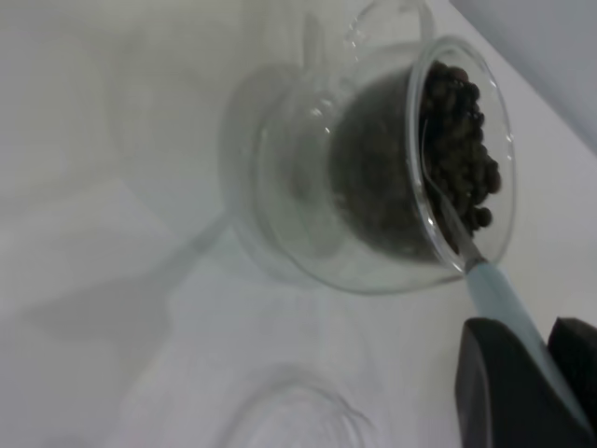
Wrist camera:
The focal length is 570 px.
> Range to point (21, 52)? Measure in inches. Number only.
6.6
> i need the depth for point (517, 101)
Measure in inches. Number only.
18.4
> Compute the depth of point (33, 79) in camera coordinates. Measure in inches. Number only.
6.7
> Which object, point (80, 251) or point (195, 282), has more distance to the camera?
point (195, 282)
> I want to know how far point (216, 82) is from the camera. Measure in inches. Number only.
8.8
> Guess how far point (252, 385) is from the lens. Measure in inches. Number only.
8.8
